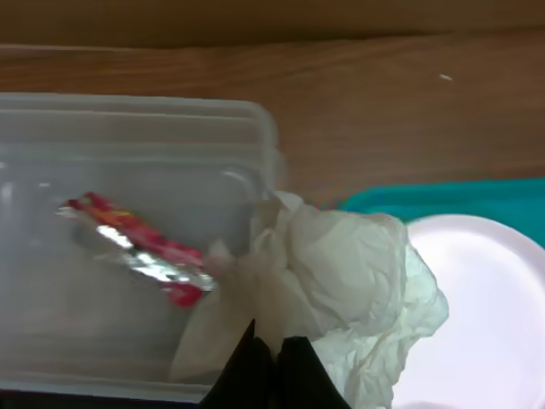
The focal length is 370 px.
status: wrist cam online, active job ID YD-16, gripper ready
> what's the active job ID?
YD-16
> Along the optical axis, what's the offset from the red wrapper at (140, 250) to the spot at pixel (226, 174) (mm)? Return JSON.
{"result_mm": 47}
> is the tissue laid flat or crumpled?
crumpled
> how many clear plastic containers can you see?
There is one clear plastic container.
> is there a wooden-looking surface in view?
yes, brown wood grain
> Estimate how far from the lens the spot at pixel (328, 156) is. Answer in mm. Return JSON.
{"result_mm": 340}
